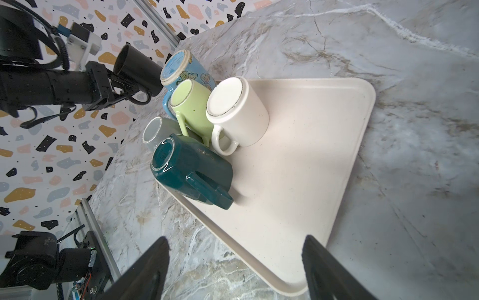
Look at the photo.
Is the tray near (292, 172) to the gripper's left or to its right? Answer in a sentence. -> Compared with the jaws, the tray near (292, 172) is off to the right.
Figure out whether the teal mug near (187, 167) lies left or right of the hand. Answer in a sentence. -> In this image, the teal mug near (187, 167) sits on the gripper's left.
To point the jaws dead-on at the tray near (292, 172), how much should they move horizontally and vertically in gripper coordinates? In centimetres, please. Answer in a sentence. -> In the gripper frame, pointing the fingers straight at the tray near (292, 172) calls for a shift of 7.7 centimetres to the right and 4.5 centimetres down.
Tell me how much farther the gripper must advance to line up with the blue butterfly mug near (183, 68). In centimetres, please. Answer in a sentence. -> The approach-axis offset between the TCP and the blue butterfly mug near (183, 68) is 28.2 centimetres.
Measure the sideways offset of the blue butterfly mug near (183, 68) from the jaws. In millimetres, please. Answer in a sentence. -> The lateral move that lines the hand up with the blue butterfly mug near (183, 68) is 102 millimetres to the left.
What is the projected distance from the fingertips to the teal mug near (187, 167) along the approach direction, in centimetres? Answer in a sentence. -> Only counting the approach direction, the teal mug near (187, 167) is forward of the fingertip plane by 12.5 centimetres.
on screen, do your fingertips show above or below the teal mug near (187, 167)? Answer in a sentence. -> In the photo, the fingertips are below the teal mug near (187, 167).
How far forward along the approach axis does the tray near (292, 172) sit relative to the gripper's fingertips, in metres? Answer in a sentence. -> Measured along the approach axis, the fingertips are short of the tray near (292, 172) by 0.136 metres.
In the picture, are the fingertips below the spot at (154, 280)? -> No.
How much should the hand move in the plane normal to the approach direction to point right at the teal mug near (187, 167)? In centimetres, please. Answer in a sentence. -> The in-plane displacement from the gripper axis to the teal mug near (187, 167) amounts to 6.6 centimetres to the left and 3.1 centimetres down.
